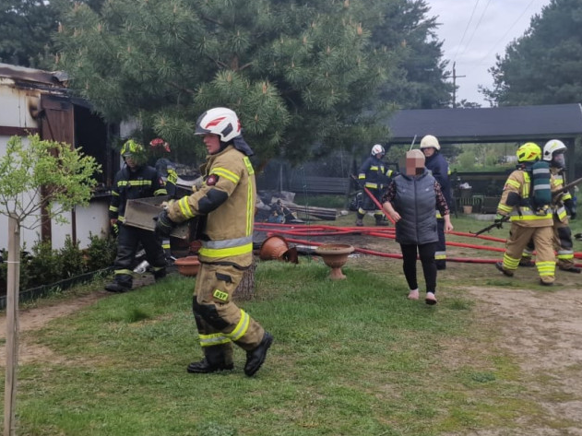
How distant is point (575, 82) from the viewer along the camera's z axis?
110 ft

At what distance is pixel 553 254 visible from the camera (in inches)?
336

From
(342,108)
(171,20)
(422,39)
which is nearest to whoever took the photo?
(171,20)

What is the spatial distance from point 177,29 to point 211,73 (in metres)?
0.77

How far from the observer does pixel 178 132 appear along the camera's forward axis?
7.97 m

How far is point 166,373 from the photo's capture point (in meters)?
4.87

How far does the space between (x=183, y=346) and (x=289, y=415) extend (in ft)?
5.78

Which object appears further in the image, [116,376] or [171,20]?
[171,20]

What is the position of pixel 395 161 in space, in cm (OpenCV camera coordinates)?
(353, -191, 2179)

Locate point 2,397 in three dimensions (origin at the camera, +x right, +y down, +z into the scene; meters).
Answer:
(-1.90, 1.18, 4.32)

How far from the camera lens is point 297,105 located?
874cm

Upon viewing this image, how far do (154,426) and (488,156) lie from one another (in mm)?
43122

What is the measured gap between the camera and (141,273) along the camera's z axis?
8627mm

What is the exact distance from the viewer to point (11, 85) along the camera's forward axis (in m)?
8.33

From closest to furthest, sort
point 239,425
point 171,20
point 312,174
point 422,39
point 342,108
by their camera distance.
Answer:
point 239,425
point 171,20
point 342,108
point 312,174
point 422,39

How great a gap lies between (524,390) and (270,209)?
39.7 feet

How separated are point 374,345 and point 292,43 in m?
4.03

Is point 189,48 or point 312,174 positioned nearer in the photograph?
point 189,48

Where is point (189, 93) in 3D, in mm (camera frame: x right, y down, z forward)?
(-1323, -1628, 8448)

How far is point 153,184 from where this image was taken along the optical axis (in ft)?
27.3

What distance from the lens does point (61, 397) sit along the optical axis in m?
4.36

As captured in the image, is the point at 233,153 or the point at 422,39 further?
the point at 422,39

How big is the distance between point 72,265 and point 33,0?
14.9m
